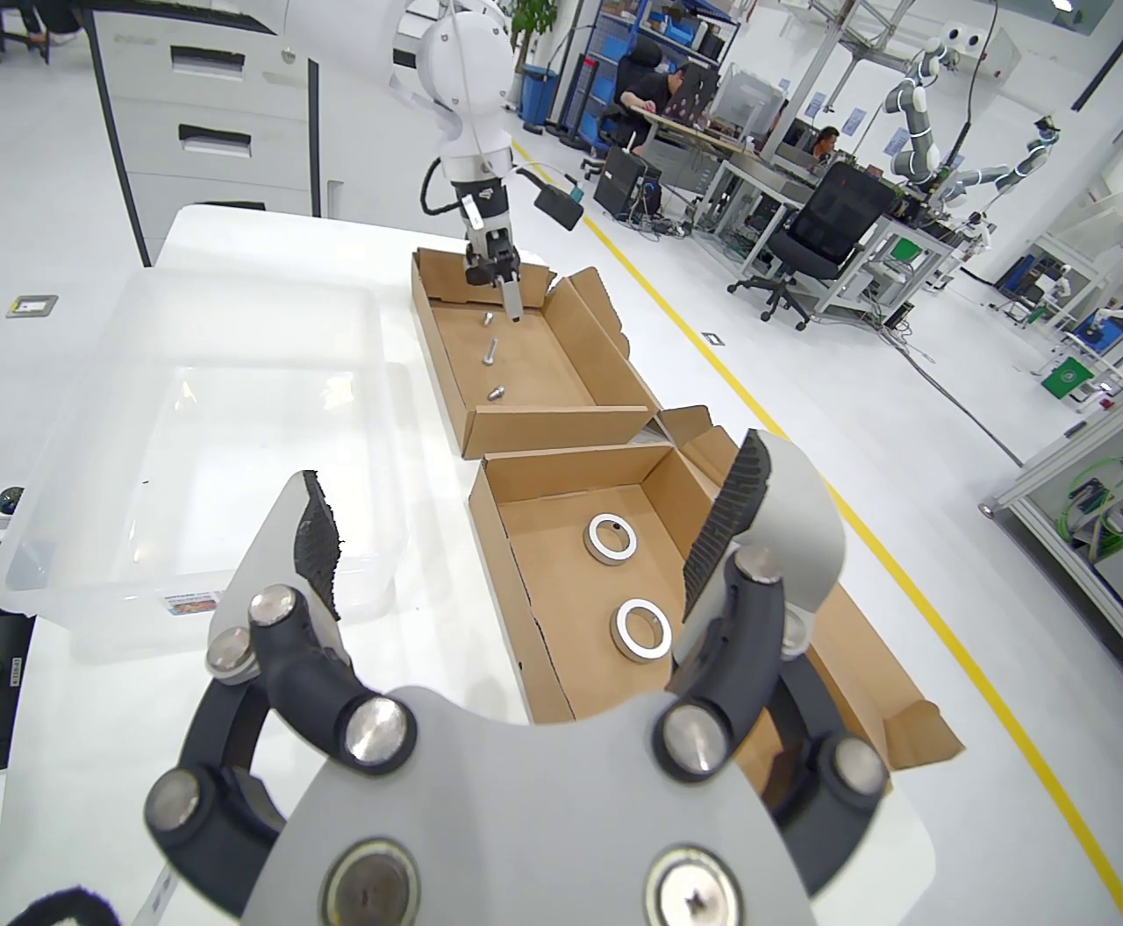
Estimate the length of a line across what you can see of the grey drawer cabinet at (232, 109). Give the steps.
Real size ~ 39.2 cm
Edges: (110, 138), (313, 91)
Size in pixels = sqrt((313 - 110)**2 + (138 - 91)**2) = 208 px
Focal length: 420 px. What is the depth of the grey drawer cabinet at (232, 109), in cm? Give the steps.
Distance = focal length * real size / size in pixels = 420 * 39.2 / 208 = 79.2 cm
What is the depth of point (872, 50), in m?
3.444
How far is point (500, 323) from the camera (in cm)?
62.9
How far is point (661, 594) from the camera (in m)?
0.393
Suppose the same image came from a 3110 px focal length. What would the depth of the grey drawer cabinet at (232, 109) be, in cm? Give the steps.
Distance = focal length * real size / size in pixels = 3110 * 39.2 / 208 = 586.1 cm
